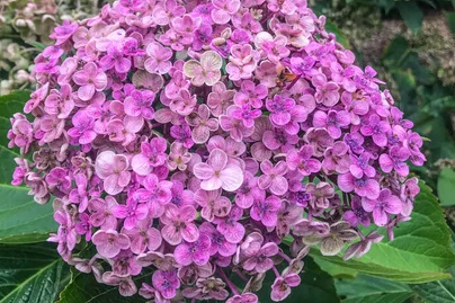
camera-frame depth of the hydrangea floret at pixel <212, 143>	15.2 inches
